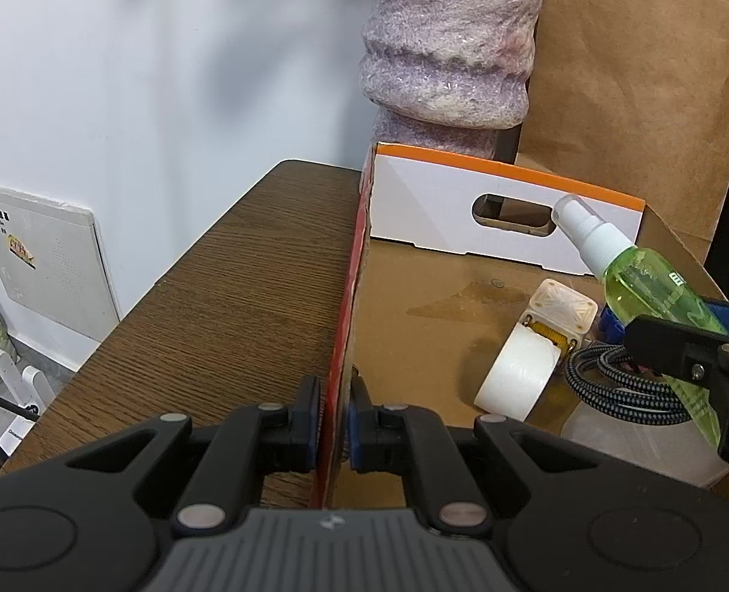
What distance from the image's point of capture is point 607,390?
177 millimetres

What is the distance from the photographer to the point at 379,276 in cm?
29.6

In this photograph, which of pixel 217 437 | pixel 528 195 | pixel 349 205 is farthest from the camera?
pixel 349 205

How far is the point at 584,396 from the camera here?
0.184 metres

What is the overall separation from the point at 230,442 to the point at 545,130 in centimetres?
35.2

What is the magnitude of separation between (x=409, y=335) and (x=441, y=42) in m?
0.185

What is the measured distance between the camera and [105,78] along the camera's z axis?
0.458 m

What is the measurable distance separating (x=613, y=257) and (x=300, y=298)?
0.601 ft

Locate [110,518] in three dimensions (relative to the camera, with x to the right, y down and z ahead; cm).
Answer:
(-3.7, 3.3, 5.2)

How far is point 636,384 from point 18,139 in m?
0.855

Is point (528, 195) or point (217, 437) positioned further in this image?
point (528, 195)

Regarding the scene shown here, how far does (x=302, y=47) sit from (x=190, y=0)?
5.71 inches

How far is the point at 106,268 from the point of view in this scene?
2.214ft

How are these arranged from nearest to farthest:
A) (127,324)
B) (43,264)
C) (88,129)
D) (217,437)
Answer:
(217,437) → (127,324) → (88,129) → (43,264)

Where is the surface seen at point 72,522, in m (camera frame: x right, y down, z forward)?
(-0.041, 0.034, 0.048)

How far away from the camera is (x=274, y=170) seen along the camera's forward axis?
1.364 ft

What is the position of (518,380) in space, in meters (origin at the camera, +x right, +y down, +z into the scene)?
(0.072, 0.040, 0.200)

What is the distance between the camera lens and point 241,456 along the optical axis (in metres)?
0.076

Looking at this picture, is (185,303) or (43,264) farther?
(43,264)

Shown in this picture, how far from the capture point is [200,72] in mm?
433

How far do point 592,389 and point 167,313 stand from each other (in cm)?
23.6

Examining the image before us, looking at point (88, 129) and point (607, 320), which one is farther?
point (88, 129)

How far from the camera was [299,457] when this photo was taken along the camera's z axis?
0.317ft
